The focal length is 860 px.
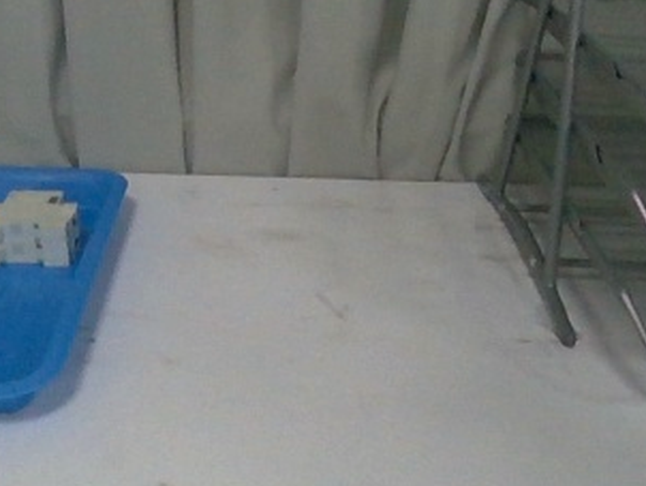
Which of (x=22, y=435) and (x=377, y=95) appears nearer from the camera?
(x=22, y=435)

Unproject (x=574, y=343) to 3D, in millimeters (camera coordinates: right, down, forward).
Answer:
(170, 69, 596)

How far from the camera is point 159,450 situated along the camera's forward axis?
476 millimetres

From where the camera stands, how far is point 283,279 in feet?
2.140

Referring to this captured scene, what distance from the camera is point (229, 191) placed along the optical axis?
78.5 cm

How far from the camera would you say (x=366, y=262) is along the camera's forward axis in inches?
26.95

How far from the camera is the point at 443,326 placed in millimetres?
607

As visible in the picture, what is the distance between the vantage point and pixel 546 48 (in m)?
0.707

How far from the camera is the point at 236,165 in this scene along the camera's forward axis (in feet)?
2.566

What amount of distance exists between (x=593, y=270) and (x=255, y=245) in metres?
0.268

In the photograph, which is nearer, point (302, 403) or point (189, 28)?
point (302, 403)

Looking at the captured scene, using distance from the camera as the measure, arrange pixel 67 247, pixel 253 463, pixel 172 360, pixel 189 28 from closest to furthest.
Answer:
pixel 253 463 < pixel 172 360 < pixel 67 247 < pixel 189 28

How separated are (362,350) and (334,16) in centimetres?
28.4

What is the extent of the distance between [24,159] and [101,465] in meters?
0.388

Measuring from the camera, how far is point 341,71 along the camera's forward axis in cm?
72.6

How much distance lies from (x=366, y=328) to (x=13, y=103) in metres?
0.375

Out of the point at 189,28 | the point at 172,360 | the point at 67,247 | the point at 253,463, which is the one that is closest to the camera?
the point at 253,463

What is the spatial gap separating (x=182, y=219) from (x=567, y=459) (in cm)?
37.9

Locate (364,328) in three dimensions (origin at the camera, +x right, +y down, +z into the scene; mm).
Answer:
(28, 60, 598)

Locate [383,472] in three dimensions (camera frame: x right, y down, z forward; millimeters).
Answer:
(33, 128, 475)

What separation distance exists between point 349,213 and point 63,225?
0.256 m

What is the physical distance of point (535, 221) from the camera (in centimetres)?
74.4

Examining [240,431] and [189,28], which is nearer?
[240,431]
